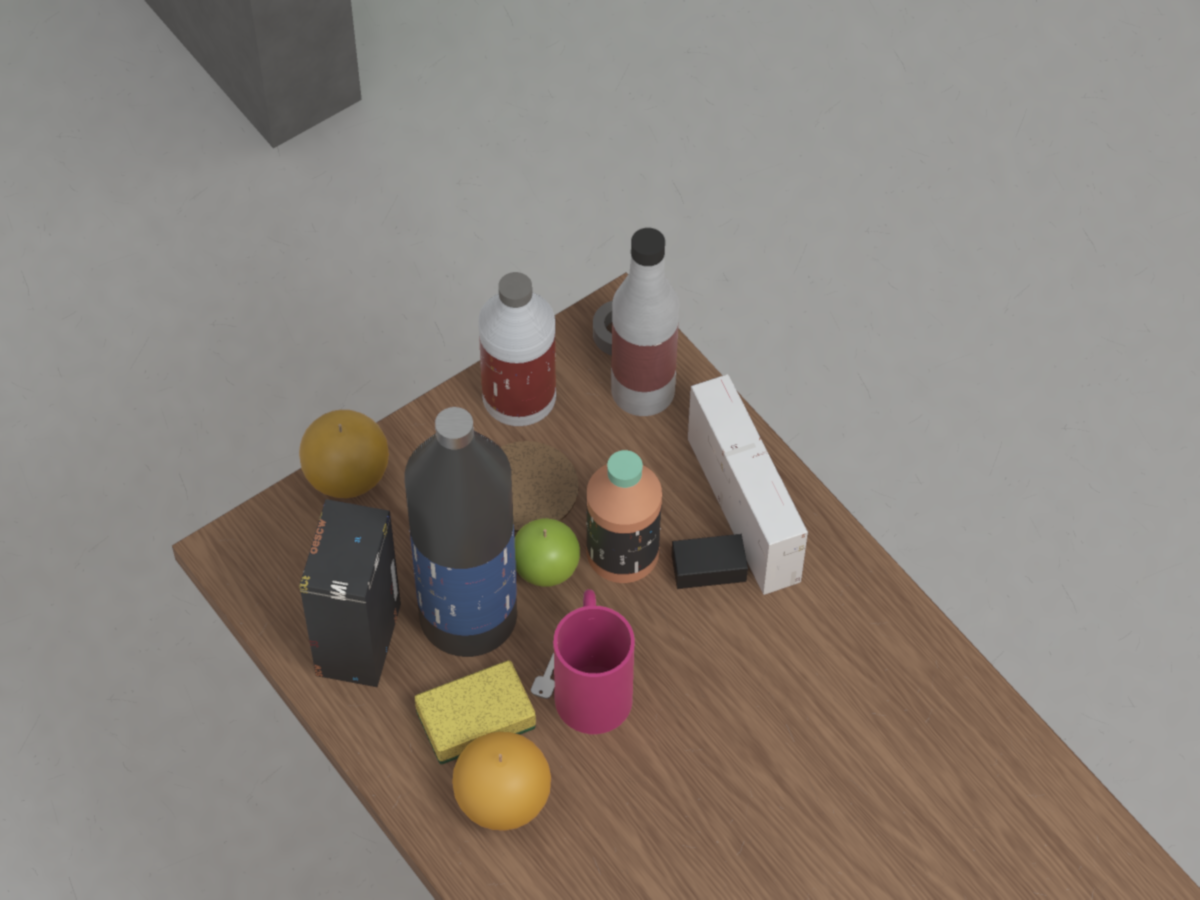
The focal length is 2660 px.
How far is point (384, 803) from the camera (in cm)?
227.7
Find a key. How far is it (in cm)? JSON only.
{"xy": [544, 683], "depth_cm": 233.6}
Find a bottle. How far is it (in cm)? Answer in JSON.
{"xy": [462, 537], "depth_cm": 218.0}
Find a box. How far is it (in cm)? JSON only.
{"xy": [351, 592], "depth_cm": 220.2}
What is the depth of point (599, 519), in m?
2.318
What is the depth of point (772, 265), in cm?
353.8
